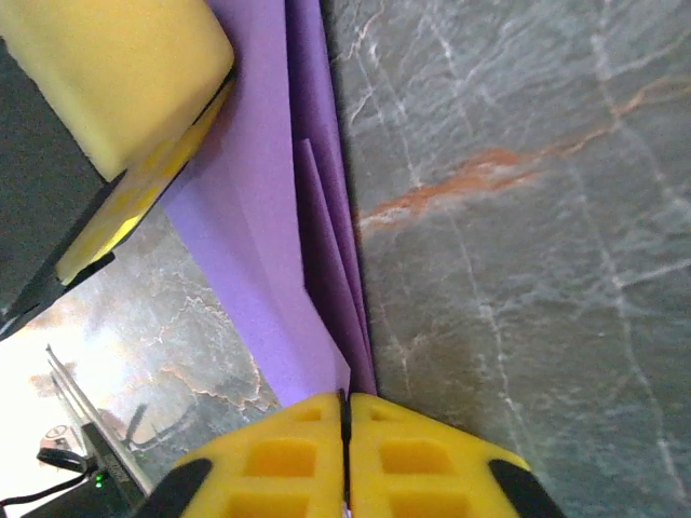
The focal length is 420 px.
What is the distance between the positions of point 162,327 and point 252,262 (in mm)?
93

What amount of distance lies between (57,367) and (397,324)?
564mm

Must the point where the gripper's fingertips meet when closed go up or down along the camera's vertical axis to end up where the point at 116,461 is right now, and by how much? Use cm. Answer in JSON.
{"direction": "down", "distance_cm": 13.2}

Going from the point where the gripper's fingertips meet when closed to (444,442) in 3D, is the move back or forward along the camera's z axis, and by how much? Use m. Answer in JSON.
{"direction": "back", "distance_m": 0.024}

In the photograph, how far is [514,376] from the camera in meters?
0.064

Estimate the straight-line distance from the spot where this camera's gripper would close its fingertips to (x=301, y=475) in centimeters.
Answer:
2.3

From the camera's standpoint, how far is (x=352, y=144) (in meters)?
0.077

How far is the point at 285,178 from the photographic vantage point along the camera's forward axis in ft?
0.287

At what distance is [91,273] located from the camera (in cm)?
13.2

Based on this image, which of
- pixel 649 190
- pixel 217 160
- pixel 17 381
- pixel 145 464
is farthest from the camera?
pixel 17 381

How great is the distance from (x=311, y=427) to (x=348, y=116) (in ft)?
0.183

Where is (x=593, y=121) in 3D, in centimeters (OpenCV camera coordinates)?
(2.8, -1.6, 4.9)

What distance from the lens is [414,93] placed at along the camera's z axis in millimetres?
65

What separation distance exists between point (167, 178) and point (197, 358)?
0.077 metres

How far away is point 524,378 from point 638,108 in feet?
0.128

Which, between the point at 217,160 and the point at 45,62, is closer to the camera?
the point at 45,62

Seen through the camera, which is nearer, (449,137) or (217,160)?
(449,137)

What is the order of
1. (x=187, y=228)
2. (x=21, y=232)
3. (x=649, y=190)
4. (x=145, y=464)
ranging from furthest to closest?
(x=145, y=464) > (x=187, y=228) > (x=21, y=232) > (x=649, y=190)

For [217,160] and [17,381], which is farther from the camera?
[17,381]

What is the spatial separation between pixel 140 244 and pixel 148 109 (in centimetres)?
11.3

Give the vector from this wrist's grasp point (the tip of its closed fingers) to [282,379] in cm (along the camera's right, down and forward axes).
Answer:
(-1.8, -0.2, 1.8)

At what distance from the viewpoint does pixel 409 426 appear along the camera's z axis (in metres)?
0.074

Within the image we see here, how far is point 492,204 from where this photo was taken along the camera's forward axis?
6.0 cm

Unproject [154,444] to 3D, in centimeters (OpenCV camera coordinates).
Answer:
(-11.2, 10.8, 24.0)

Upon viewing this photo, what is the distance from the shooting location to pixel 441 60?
0.199 feet

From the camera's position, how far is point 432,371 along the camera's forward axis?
0.249 ft

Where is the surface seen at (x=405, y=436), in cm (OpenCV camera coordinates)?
(0.9, 3.1, 7.1)
